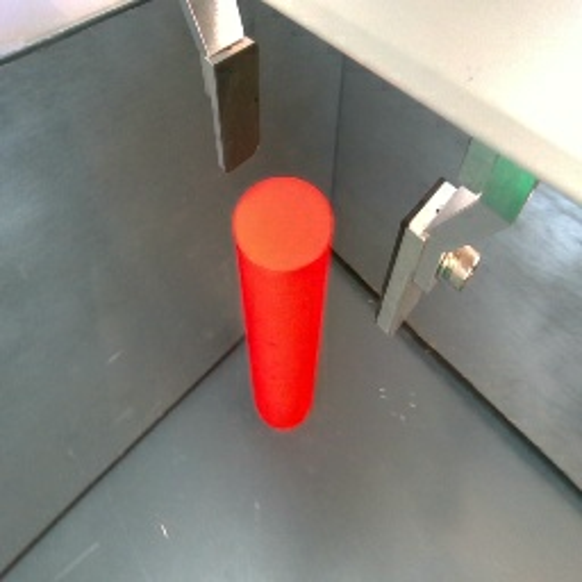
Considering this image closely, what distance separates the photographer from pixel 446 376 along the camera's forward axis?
0.306 metres

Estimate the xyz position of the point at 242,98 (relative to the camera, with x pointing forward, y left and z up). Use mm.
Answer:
(154, 18, 64)

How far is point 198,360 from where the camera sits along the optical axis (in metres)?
0.294

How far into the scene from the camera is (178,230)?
0.281 m

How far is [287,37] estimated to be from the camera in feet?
1.051

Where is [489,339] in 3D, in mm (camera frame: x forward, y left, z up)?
(284, -165, -28)

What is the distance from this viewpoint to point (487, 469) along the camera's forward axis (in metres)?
0.271

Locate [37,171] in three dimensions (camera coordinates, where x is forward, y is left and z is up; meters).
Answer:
(0.233, 0.163, 0.061)

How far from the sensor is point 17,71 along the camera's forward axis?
0.225 metres

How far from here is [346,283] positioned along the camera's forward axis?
1.155 feet

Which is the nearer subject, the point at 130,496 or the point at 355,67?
the point at 130,496

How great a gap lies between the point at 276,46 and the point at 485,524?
333 mm

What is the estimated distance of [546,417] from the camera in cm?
26.4

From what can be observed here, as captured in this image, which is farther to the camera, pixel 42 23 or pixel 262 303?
pixel 42 23

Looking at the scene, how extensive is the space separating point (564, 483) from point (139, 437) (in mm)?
325

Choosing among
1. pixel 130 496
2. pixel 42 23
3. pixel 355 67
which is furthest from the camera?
pixel 42 23

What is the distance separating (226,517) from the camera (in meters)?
0.255

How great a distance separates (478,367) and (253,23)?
11.29 inches

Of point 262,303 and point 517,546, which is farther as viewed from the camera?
point 517,546

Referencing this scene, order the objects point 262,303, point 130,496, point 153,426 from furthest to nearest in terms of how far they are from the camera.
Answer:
point 153,426 > point 130,496 > point 262,303

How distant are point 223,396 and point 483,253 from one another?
23.0cm

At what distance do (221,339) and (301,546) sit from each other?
0.441ft

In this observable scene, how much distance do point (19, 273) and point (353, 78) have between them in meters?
0.308
